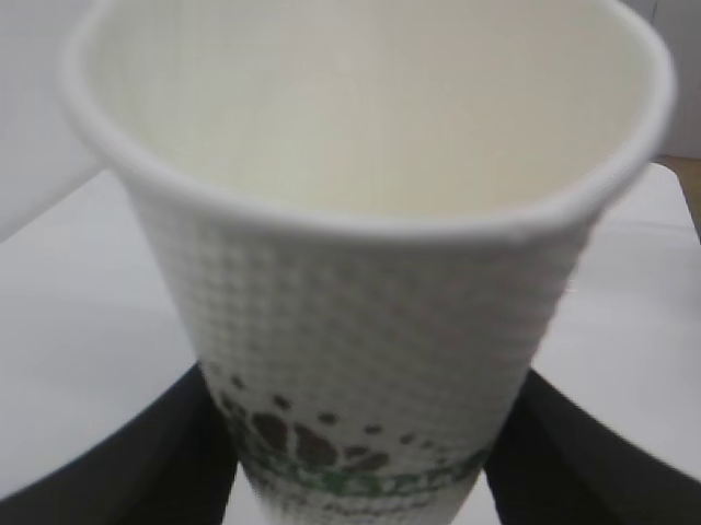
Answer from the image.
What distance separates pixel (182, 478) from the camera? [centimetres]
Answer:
8.4
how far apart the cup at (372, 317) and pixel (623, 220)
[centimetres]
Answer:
49.9
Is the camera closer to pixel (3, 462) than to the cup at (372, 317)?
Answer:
nope
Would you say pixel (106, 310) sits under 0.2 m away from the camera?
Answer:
nope
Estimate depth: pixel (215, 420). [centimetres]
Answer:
9.8
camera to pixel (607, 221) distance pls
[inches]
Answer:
19.3
